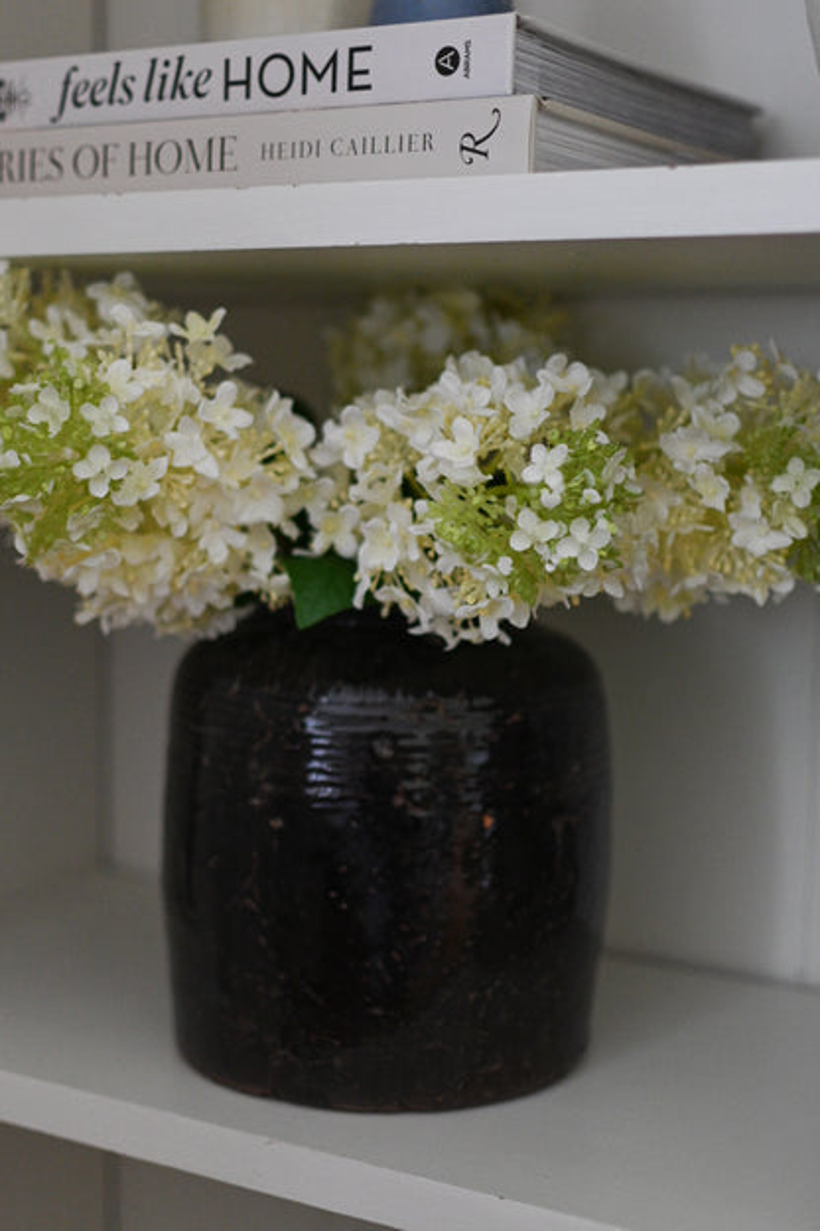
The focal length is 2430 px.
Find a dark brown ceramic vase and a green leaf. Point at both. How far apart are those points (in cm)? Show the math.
Dark brown ceramic vase: pixel (385, 863), depth ≈ 99.3 cm
Green leaf: pixel (320, 586), depth ≈ 99.4 cm
Difference across the image ≈ 11.6 cm
Depth difference = 99.4 − 99.3 = 0.1 cm
Total distance = √(difference across the image² + depth difference²) = √(11.6² + 0.1²) = 11.6 cm
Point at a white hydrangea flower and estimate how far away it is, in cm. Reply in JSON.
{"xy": [692, 448], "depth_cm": 96.5}
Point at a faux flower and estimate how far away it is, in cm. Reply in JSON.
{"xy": [478, 494], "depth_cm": 90.2}
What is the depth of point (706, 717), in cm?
118.3
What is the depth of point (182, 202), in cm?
95.2
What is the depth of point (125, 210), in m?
0.967
